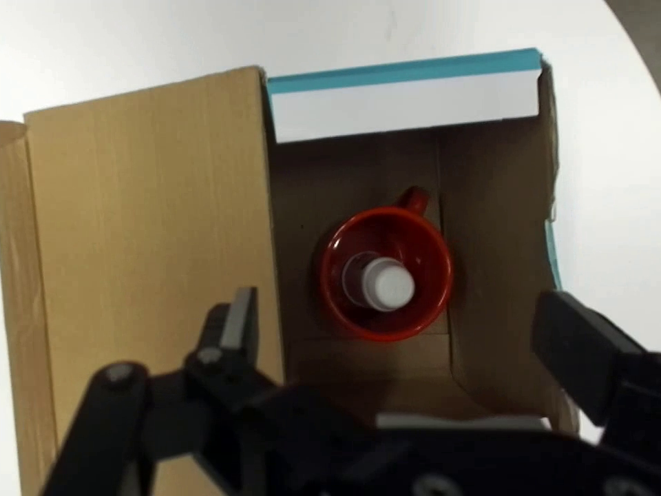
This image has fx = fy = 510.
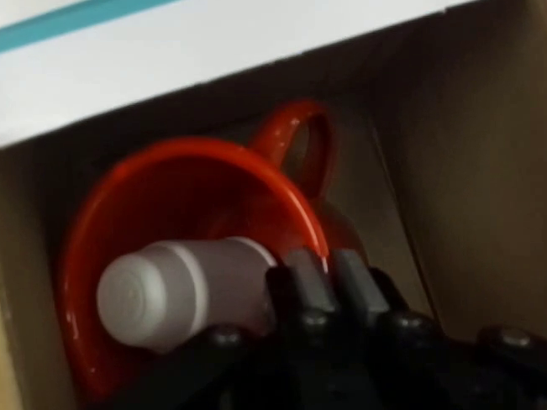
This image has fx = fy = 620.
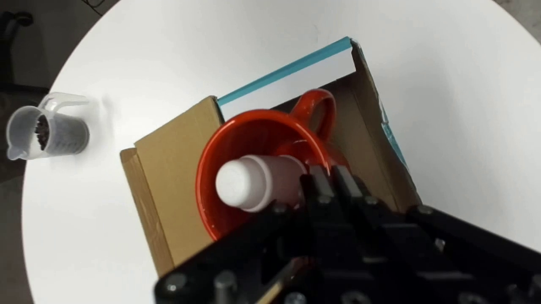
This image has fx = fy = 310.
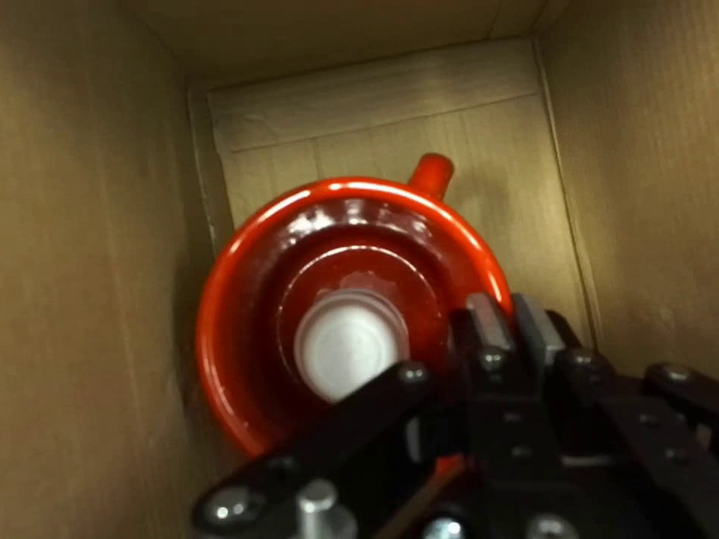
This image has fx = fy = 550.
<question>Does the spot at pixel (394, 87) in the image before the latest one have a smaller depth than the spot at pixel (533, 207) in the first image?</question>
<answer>no</answer>
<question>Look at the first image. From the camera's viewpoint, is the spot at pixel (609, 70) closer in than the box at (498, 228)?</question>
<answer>no</answer>
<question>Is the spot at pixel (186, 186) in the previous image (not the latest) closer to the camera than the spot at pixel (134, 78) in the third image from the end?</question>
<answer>no</answer>
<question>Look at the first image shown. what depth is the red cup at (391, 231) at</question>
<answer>38.5 centimetres</answer>
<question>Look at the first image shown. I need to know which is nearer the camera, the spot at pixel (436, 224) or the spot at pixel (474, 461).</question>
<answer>the spot at pixel (474, 461)</answer>
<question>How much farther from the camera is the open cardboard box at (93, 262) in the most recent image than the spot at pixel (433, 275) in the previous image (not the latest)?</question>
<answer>6.4 centimetres</answer>
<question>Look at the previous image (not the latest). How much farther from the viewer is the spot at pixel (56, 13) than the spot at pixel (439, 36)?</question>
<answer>112.8 centimetres</answer>
